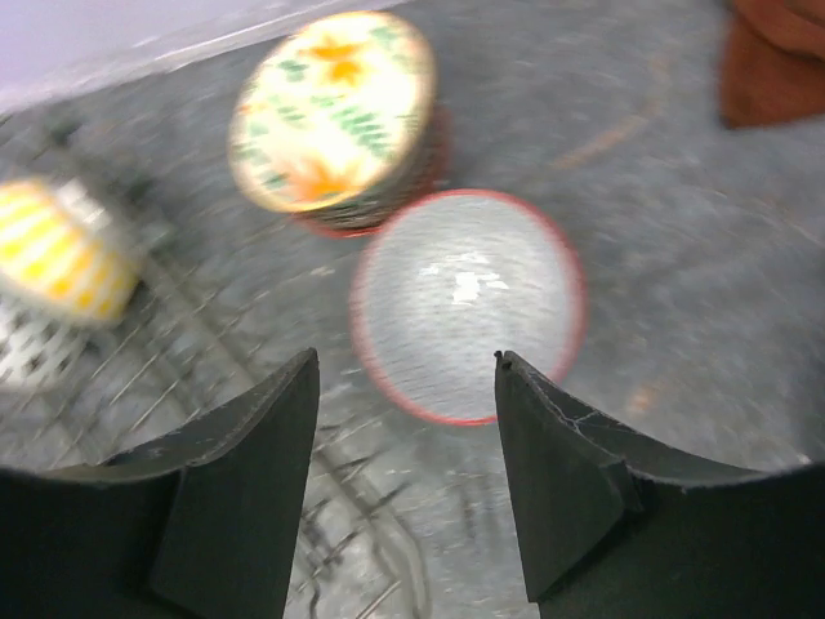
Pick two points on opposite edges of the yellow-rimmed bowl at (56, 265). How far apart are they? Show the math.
Actual size: about 5.5 cm
Edges: (17, 296), (84, 228)
Size in the image = sqrt((84 - 17)^2 + (296 - 228)^2) = 95 px
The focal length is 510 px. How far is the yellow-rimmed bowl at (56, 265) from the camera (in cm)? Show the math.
Distance from the camera = focal length * actual size / size in the image = 510 * 5.5 / 95 = 29.5 cm
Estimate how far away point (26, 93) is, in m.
0.45
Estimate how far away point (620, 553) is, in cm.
6.3
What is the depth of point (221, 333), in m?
0.38
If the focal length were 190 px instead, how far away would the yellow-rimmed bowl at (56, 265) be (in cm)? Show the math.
Distance from the camera = focal length * actual size / size in the image = 190 * 5.5 / 95 = 11.0 cm
